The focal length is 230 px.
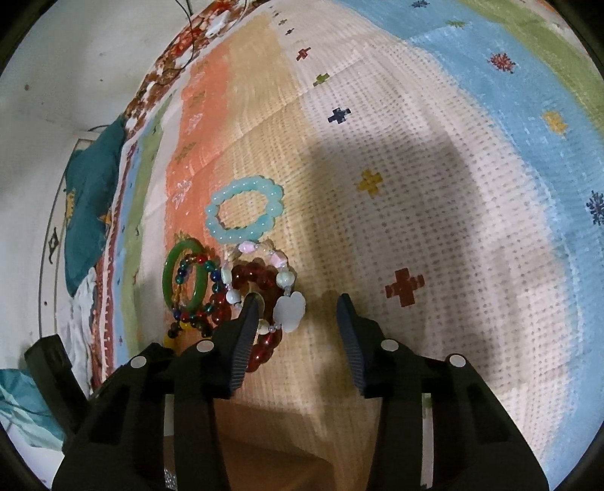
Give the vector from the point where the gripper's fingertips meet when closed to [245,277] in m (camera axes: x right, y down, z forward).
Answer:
(-0.038, -0.017, 0.021)

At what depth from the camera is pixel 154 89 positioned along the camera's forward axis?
53.2 centimetres

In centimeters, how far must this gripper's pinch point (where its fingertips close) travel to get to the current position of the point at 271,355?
3.5

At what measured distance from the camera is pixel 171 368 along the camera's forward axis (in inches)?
2.52

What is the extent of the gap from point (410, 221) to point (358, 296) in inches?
1.79

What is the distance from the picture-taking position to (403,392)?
2.11 inches

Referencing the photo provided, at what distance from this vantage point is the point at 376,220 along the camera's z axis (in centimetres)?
11.4

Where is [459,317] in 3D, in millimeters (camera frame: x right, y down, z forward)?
(69, 31, 81)

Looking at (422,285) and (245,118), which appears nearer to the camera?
(422,285)

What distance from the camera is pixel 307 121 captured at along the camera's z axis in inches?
5.99

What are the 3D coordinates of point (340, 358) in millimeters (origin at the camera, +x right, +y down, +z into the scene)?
(20, 57, 109)

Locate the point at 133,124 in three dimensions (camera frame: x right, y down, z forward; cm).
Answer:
(-59.5, -43.7, 57.6)

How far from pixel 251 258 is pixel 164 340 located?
0.459 feet

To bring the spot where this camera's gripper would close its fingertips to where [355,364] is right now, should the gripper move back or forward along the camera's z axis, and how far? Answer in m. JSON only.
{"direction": "back", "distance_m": 0.053}

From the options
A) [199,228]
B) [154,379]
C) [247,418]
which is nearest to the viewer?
[154,379]

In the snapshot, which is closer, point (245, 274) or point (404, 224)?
point (404, 224)

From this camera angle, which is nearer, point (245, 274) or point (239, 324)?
point (239, 324)

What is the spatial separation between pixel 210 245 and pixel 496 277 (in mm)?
196

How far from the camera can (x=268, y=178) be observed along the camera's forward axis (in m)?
0.16

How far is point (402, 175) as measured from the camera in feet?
0.36

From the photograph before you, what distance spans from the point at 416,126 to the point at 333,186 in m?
0.06

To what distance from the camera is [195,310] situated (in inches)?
7.01

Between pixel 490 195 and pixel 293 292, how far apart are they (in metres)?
0.12

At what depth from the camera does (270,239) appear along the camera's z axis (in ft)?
0.49

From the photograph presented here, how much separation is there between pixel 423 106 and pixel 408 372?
13.7 cm

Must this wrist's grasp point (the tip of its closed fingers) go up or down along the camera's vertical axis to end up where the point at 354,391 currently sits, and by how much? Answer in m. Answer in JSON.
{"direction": "down", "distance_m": 0.037}

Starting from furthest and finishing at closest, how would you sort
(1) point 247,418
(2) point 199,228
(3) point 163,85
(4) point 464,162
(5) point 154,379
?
(3) point 163,85
(2) point 199,228
(1) point 247,418
(4) point 464,162
(5) point 154,379
